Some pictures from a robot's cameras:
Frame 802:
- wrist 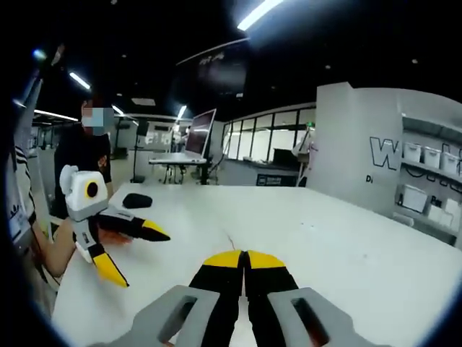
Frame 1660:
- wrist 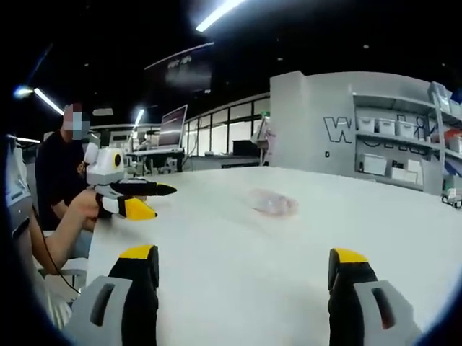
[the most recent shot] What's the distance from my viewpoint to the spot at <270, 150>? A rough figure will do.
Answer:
About 131 in
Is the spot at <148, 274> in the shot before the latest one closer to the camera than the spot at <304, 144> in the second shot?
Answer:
Yes
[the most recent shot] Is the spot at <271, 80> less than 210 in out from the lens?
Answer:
Yes
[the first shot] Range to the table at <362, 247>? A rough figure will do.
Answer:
About 12 in
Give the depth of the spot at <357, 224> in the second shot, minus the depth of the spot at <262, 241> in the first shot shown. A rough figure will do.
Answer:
-4 in
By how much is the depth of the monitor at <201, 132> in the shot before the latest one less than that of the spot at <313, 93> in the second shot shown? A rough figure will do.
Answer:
79 in
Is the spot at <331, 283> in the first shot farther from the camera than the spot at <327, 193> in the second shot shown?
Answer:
No
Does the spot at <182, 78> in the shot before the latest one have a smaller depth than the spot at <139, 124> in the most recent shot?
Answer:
Yes
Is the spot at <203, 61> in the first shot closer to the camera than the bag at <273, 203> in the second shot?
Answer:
No
